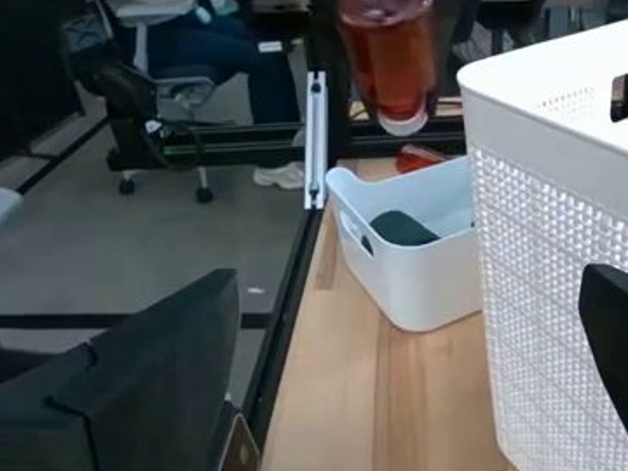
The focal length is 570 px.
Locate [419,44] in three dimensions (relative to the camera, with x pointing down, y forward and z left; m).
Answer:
(-0.086, 0.245, -0.047)

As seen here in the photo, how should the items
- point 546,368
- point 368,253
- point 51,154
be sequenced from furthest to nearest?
point 51,154, point 368,253, point 546,368

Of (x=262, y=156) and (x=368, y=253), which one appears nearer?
(x=368, y=253)

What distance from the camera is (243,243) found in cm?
206.8

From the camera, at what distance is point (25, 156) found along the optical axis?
2980mm

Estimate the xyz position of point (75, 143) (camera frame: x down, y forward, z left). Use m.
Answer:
(-0.491, 3.086, 1.254)

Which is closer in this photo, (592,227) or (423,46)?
(592,227)

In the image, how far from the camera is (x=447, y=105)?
0.72 meters

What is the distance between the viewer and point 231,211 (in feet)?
7.42

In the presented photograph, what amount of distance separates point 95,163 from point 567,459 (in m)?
2.91

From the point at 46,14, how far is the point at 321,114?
2.97 m

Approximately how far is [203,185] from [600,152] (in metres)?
2.41

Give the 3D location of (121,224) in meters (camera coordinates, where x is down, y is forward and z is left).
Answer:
(-0.048, 2.307, 0.755)

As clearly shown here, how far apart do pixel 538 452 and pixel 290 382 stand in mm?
173

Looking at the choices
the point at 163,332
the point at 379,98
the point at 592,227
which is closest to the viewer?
the point at 163,332

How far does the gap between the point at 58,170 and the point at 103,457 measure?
3.04 metres

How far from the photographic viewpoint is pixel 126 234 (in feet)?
7.34

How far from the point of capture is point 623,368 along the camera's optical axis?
0.314 ft

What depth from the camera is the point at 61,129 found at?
10.632ft

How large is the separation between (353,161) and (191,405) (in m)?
0.57

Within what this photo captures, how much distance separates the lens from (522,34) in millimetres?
351

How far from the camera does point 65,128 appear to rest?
325.4 centimetres

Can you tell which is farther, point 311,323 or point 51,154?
point 51,154
